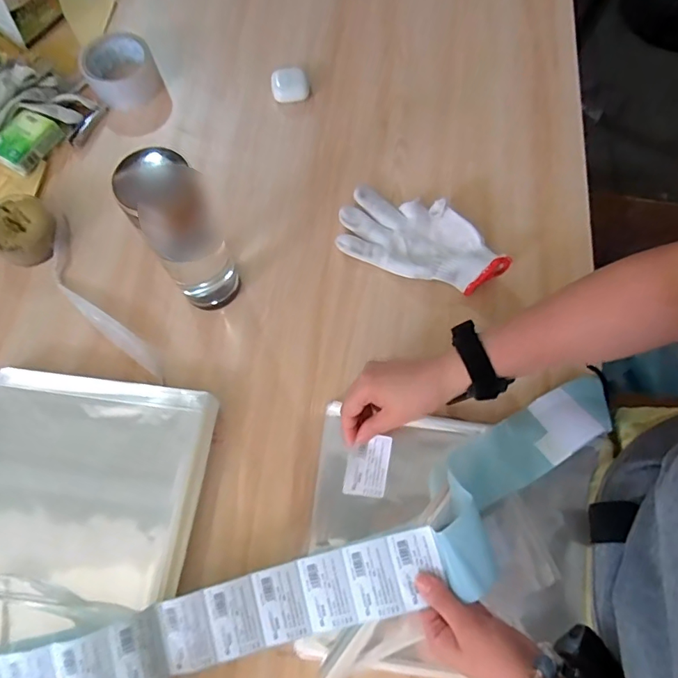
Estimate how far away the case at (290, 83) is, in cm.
63.6
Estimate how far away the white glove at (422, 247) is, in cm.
54.3
